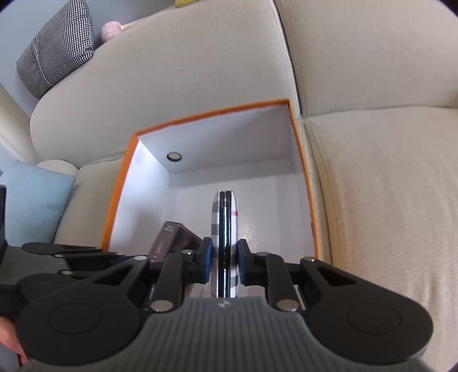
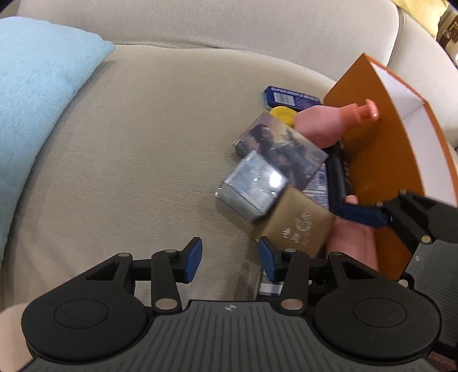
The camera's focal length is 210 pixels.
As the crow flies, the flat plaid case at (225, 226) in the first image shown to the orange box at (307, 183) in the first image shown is eighty-two millimetres.
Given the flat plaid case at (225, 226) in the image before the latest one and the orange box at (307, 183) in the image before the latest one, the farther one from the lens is the orange box.
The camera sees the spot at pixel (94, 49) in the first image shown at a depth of three hundred eighty-eight millimetres.
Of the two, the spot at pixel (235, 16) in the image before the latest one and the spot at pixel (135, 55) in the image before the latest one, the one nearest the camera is the spot at pixel (235, 16) in the image before the latest one.
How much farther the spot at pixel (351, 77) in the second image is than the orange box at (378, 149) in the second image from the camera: thirty-eight millimetres.
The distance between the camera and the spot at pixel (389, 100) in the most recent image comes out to one hundred seventy-five millimetres.
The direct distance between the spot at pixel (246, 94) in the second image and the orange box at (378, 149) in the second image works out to one hundred ninety-eight millimetres.
